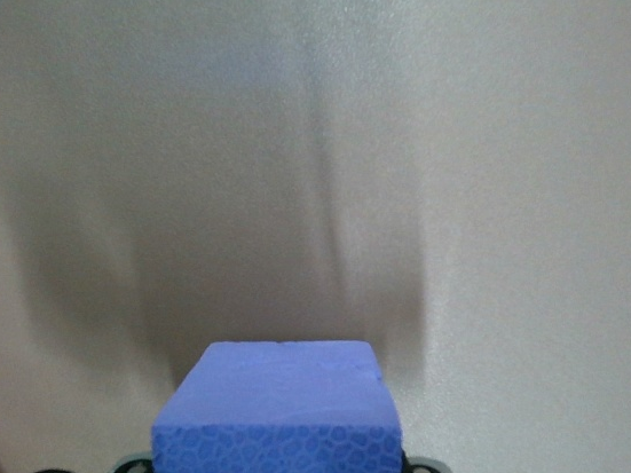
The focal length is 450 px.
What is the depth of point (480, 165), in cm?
15.5
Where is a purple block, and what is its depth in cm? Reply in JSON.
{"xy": [276, 439], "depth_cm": 10.2}
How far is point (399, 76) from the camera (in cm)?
14.9
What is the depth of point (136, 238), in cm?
15.9
